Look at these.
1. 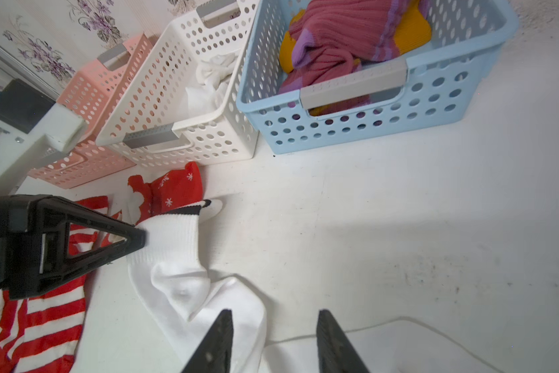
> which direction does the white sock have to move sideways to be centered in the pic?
right
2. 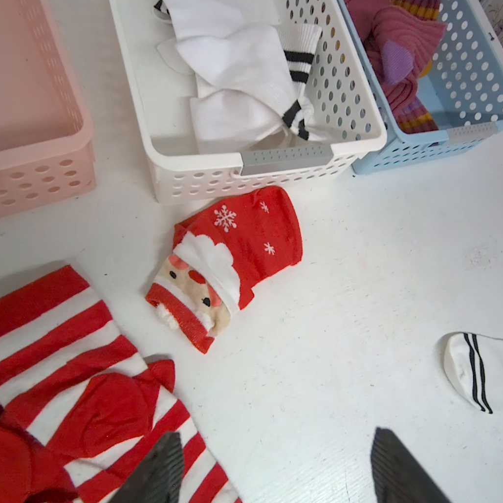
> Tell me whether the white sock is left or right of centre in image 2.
right
